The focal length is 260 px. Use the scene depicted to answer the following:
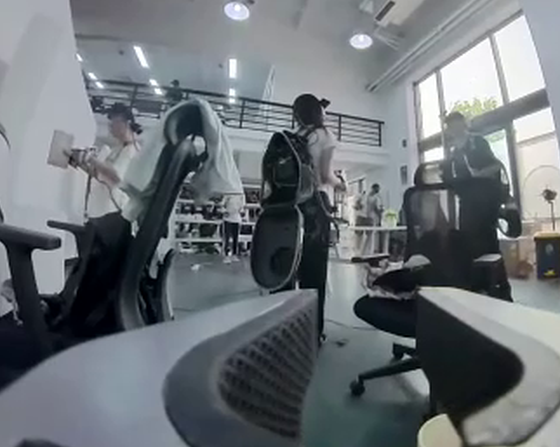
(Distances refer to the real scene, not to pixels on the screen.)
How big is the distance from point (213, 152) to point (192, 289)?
2.502 m

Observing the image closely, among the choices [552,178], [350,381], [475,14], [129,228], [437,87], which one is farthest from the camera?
[437,87]

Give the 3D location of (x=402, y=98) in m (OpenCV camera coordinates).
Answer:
(2.753, -2.867, 5.090)

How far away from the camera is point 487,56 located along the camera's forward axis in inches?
119.22

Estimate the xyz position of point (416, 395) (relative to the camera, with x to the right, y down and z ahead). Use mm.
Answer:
(535, 803, 1011)

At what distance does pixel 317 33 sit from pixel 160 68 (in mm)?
4028

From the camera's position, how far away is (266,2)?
4.742 meters

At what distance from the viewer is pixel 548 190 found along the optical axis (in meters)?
2.242

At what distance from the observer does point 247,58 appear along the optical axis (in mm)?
5463

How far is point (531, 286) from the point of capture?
2055 mm

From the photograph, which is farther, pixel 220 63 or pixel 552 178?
pixel 220 63

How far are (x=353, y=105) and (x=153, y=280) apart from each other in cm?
629.1

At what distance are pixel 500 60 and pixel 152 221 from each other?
5.282 metres

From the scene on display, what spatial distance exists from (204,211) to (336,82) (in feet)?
14.211

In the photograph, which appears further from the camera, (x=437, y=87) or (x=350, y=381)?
(x=437, y=87)

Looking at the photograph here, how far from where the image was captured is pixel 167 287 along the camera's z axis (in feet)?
2.888

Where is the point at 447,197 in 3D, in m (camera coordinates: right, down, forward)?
(0.883, -0.106, 1.206)

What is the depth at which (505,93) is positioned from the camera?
9.396ft

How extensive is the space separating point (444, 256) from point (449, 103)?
185.93 inches

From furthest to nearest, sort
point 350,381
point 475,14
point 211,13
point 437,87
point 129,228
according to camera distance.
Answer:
point 211,13, point 437,87, point 475,14, point 350,381, point 129,228

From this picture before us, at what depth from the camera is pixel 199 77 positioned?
19.934 feet

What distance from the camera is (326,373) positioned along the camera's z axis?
1.349 metres

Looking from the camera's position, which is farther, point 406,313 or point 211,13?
point 211,13
